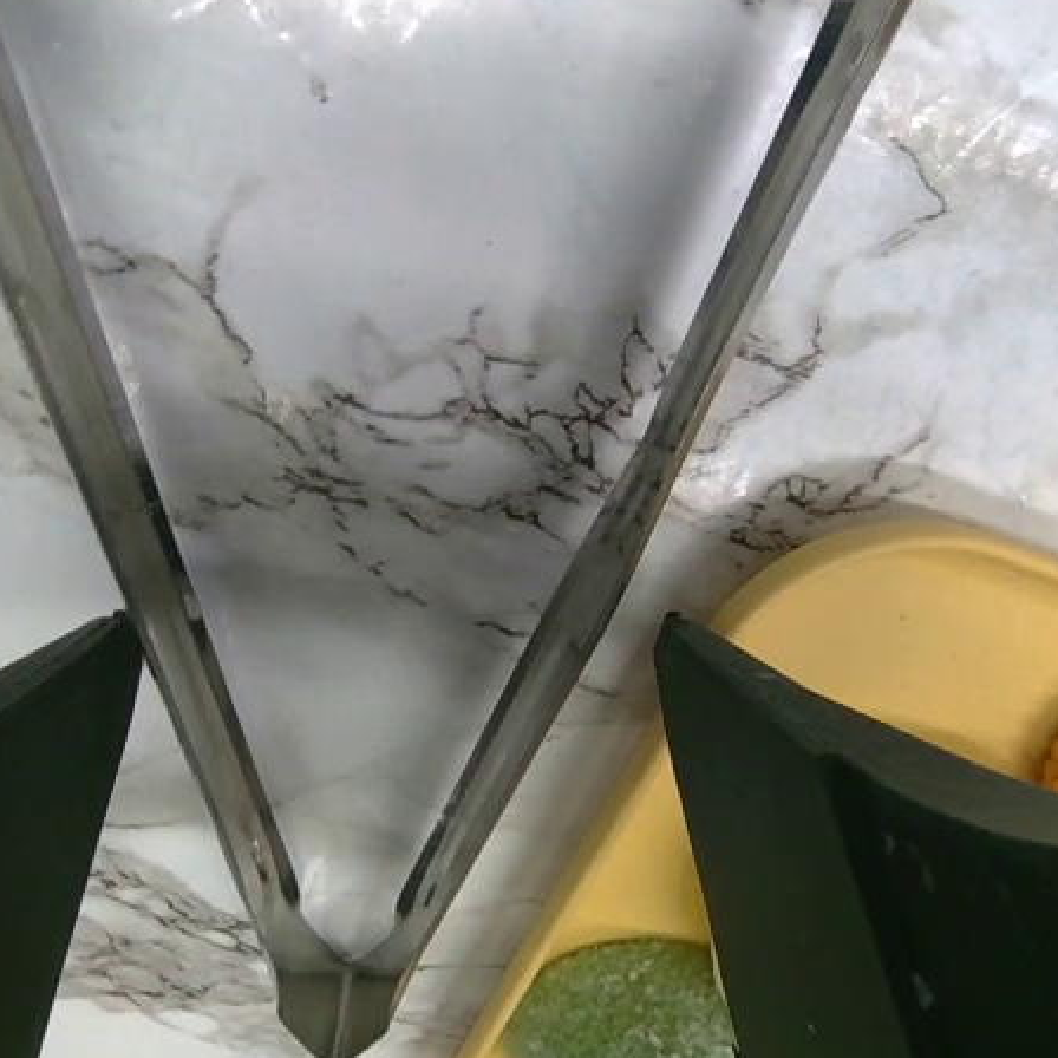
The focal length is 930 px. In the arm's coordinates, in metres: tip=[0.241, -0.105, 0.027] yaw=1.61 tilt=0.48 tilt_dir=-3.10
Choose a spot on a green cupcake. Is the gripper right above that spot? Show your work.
Green cupcake: at (612, 1011)
Going straight down, the gripper lands at: (397, 596)
Offset right in the image ~ 0.042 m
Offset up in the image ~ -0.086 m
Image right, in the arm's axes = (cos(yaw), sin(yaw)) = (cos(1.61), sin(1.61)) = (-0.039, 0.999)
Image up, in the arm's axes = (-sin(yaw), cos(yaw)) = (-0.999, -0.039)
Move = offset right * image right + offset up * image up = 0.042 * (-0.039, 0.999) + (-0.086) * (-0.999, -0.039) = (0.084, 0.045) m
New position = tip + move = (0.241, -0.105) + (0.084, 0.045) = (0.325, -0.060) m
Distance to move = sqrt(0.084**2 + 0.045**2) = 0.095 m
Lined up (within 0.02 m)? 0.095 >= 0.02, so no
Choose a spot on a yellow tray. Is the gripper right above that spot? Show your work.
Yellow tray: at (955, 634)
Going straight down, the gripper lands at: (397, 596)
Offset right in the image ~ 0.098 m
Offset up in the image ~ -0.006 m
Image right, in the arm's axes = (cos(yaw), sin(yaw)) = (cos(1.61), sin(1.61)) = (-0.039, 0.999)
Image up, in the arm's axes = (-sin(yaw), cos(yaw)) = (-0.999, -0.039)
Move = offset right * image right + offset up * image up = 0.098 * (-0.039, 0.999) + (-0.006) * (-0.999, -0.039) = (0.002, 0.098) m
New position = tip + move = (0.241, -0.105) + (0.002, 0.098) = (0.243, -0.007) m
Distance to move = sqrt(0.002**2 + 0.098**2) = 0.098 m
Lined up (within 0.02 m)? 0.098 >= 0.02, so no
